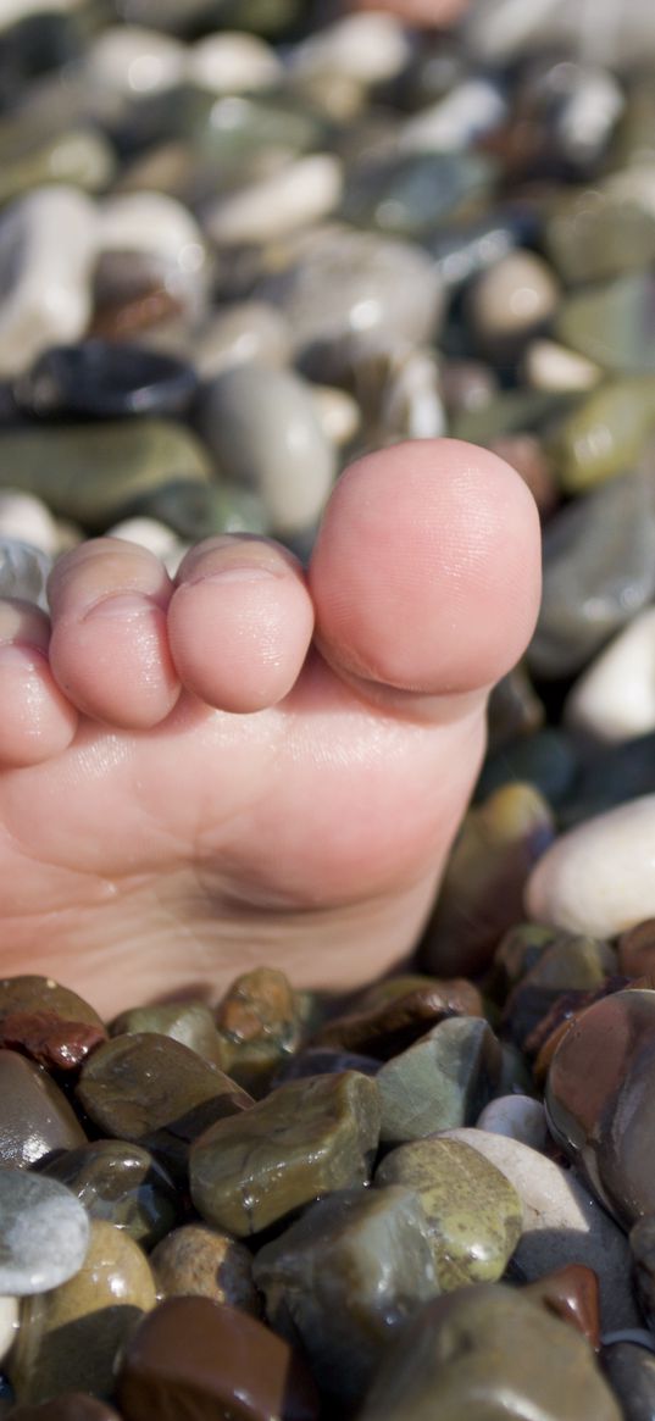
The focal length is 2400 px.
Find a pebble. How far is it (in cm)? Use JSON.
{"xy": [351, 1282], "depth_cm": 18.3}
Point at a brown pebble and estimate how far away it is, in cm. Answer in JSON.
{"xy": [401, 1017], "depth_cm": 22.8}
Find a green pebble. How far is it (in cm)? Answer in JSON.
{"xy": [286, 1152], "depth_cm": 19.6}
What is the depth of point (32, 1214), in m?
0.194
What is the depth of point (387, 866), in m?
0.234
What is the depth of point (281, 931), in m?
0.243
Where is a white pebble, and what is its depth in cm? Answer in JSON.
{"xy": [560, 1222], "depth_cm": 20.0}
